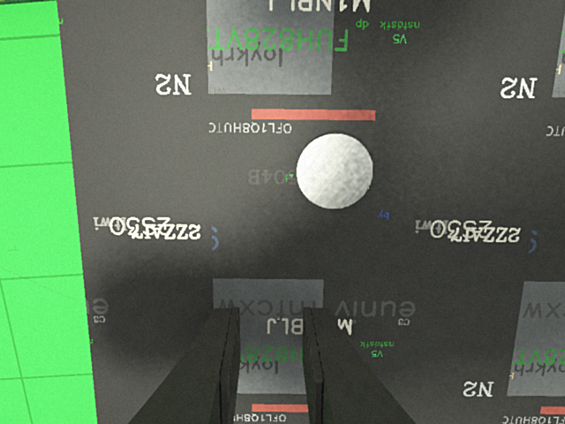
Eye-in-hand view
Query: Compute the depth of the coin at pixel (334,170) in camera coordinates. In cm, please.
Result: 12.3 centimetres
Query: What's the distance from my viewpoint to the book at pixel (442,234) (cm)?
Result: 12.9 centimetres
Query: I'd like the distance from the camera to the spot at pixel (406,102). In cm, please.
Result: 12.1 centimetres
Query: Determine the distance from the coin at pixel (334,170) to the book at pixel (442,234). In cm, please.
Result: 3.3 centimetres
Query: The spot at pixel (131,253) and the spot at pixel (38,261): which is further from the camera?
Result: the spot at pixel (38,261)
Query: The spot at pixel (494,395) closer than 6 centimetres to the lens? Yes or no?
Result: no
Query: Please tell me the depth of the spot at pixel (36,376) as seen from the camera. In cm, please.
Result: 17.3 centimetres
